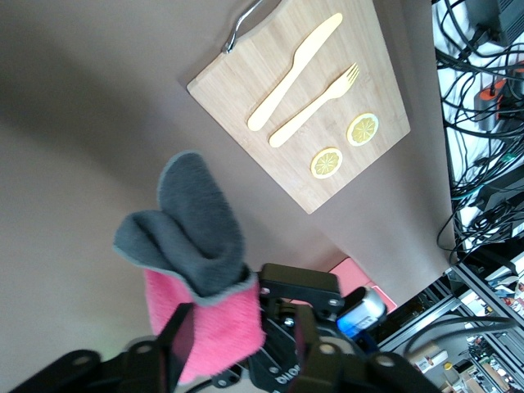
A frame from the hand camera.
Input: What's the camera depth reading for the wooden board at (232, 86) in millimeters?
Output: about 390 mm
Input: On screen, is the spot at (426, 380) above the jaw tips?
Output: no
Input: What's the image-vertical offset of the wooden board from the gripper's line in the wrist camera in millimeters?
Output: up: 182 mm
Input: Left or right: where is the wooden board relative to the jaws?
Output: left
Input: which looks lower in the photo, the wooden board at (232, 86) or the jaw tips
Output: the jaw tips
